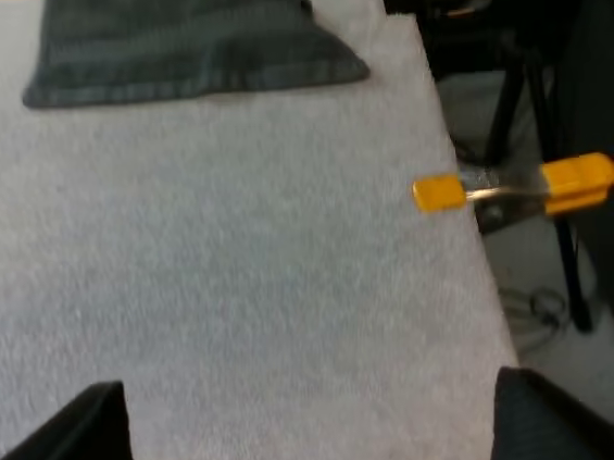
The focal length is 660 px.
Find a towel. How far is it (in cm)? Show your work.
Location: (179, 44)
Endpoints: (40, 46), (348, 46)
Span in the image = 348 − 40 = 308 px
Actual span ≈ 25.4 cm
Distance from the camera = focal length × actual span / span in the image = 660 × 25.4 / 308 = 54.4 cm
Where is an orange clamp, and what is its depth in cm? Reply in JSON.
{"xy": [517, 185], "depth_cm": 47.8}
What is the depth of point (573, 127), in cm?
100.8
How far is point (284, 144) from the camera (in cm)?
50.0
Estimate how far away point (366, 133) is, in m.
0.50
